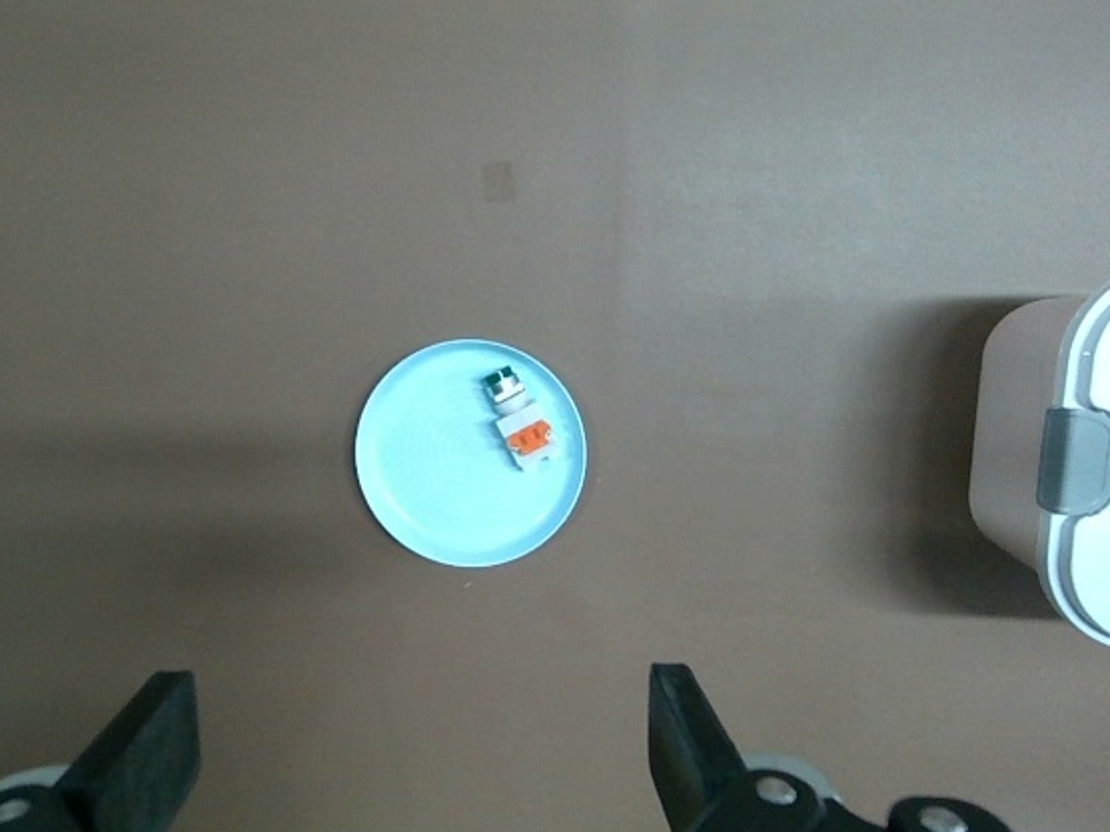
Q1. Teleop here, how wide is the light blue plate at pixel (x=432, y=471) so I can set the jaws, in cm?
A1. 18.5 cm

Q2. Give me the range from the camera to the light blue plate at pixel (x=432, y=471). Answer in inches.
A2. 24.7 in

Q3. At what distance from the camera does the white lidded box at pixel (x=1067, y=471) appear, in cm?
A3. 46.7 cm

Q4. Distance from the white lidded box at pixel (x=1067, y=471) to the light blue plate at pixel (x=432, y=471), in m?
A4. 0.427 m

